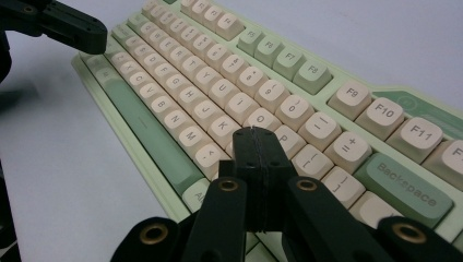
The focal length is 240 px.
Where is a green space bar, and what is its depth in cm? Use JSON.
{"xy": [180, 171], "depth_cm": 13.9}
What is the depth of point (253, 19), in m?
0.25
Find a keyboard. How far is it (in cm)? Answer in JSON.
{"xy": [197, 75], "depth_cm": 17.6}
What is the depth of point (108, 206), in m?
0.17
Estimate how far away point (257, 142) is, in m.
0.09
